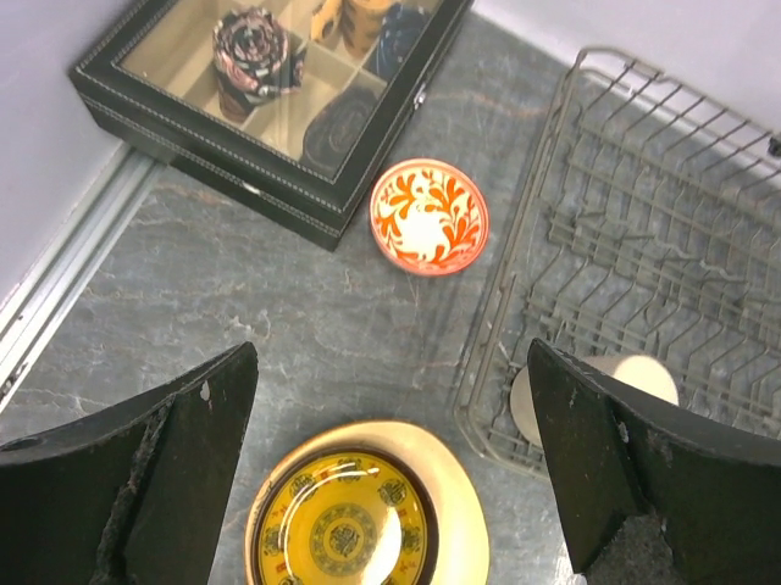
Horizontal move in the image needed to bring the small red-orange bowl at (x=430, y=219) to the beige cup at (x=643, y=372): right.
For the small red-orange bowl at (x=430, y=219) versus the beige cup at (x=643, y=372) in the camera frame, the vertical direction is up.
